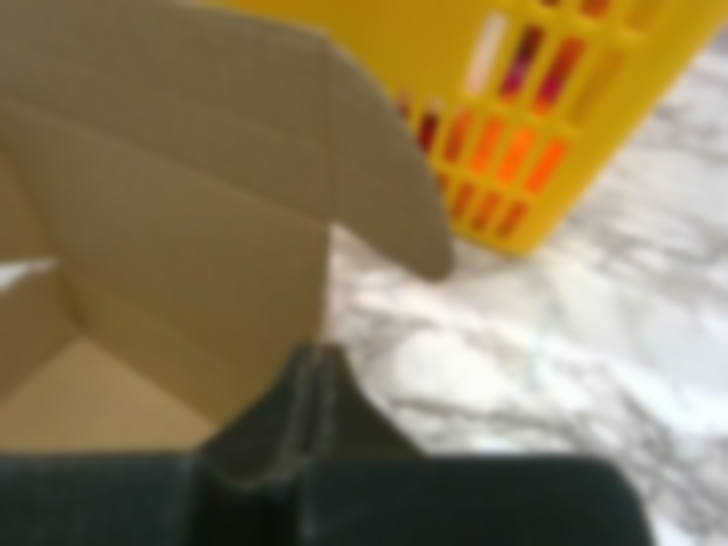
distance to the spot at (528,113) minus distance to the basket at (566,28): 41 mm
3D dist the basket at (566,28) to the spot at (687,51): 41 mm
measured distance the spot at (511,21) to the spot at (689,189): 245 mm
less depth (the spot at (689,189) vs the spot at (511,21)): the spot at (511,21)
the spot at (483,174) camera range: 286 mm
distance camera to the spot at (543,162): 264 mm
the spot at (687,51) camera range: 195 mm
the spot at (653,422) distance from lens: 295 mm
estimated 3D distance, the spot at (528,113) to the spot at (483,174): 49 mm
